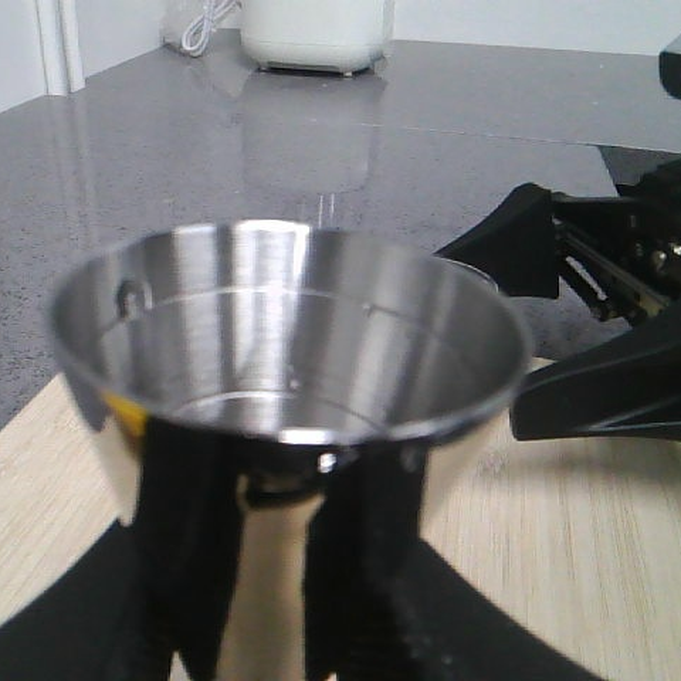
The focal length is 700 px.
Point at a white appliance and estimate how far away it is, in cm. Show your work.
Position in the image: (339, 36)
Endpoints: (241, 37), (390, 37)
Span in pixels = 390 - 241 = 149 px
Actual span: about 20.7 cm
Distance from the camera = focal length * actual span / span in pixels = 700 * 20.7 / 149 = 97.2 cm
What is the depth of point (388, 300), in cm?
11.0
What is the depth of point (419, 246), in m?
0.498
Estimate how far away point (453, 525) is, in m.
0.249
